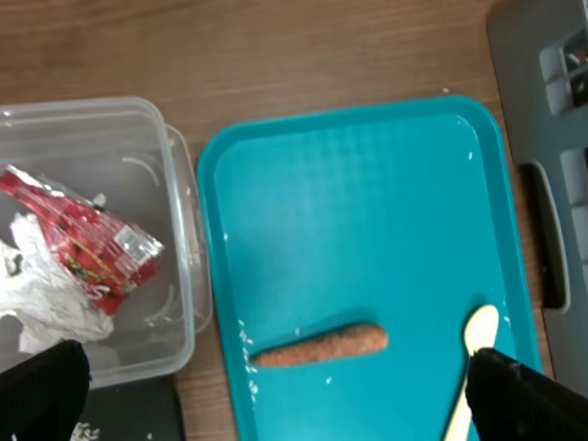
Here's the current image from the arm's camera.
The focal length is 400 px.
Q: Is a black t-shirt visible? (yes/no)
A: No
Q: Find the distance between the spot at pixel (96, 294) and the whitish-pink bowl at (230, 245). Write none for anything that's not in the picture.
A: none
